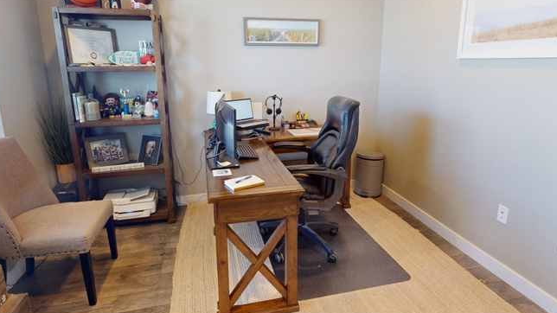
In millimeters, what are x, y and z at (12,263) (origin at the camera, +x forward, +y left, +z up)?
(1946, 1678, -658)

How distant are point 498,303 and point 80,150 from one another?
317 centimetres

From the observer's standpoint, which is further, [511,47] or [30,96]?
[30,96]

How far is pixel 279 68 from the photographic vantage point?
2.93 m

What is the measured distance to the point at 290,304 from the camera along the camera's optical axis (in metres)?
1.76

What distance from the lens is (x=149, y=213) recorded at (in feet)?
8.86

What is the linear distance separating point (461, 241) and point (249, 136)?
1899 mm

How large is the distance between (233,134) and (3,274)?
55.8 inches

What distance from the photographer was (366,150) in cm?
336

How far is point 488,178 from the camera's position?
2030mm

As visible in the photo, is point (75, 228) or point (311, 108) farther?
point (311, 108)

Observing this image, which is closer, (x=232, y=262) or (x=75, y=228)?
(x=75, y=228)

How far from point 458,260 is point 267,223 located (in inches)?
57.3

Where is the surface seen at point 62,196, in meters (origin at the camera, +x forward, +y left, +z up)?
(2.45, 1.76, -0.31)

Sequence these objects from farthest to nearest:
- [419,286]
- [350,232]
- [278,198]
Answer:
1. [350,232]
2. [419,286]
3. [278,198]

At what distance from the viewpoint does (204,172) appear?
10.0 feet

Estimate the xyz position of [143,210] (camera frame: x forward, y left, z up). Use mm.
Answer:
(2677, 1201, -460)

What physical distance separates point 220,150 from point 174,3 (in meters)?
1.50

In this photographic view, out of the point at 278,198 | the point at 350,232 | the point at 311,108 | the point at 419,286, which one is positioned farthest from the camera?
the point at 311,108

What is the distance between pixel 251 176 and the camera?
1609 millimetres

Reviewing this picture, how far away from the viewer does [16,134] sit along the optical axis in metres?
2.09

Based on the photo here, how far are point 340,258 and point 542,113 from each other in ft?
5.09

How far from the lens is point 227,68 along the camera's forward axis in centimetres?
281
